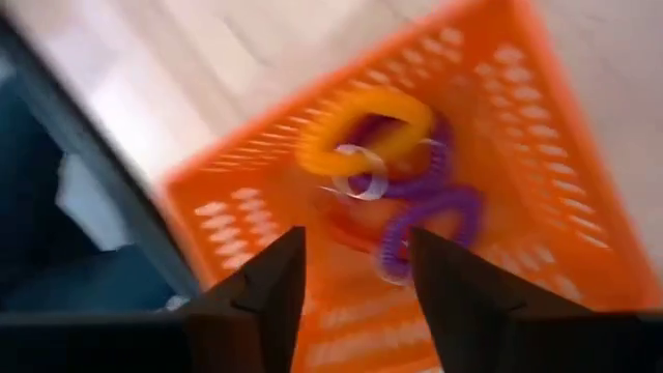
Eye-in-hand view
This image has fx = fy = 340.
Along where the gripper points, the separation between its tips and the orange basket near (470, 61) is 2.3 in.
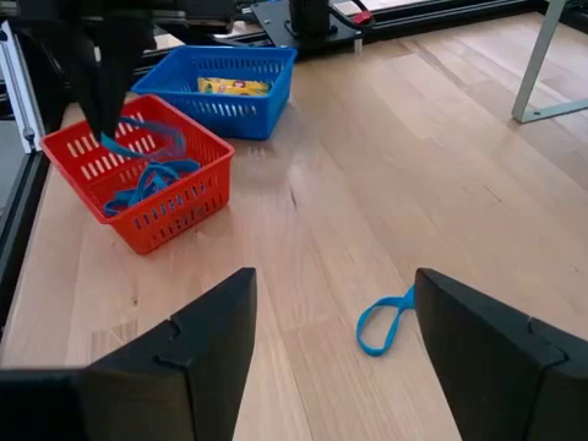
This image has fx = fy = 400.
Along where the gripper points, the separation between its tips and the red basket near (97, 170) is 10.9 in.
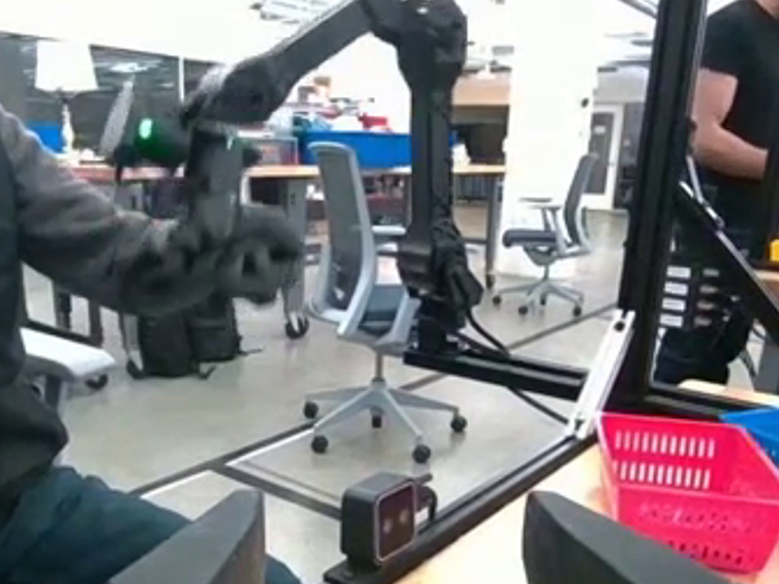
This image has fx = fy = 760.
Along where the gripper points, the separation between its tips and the red basket near (717, 501) is 13.0 in.
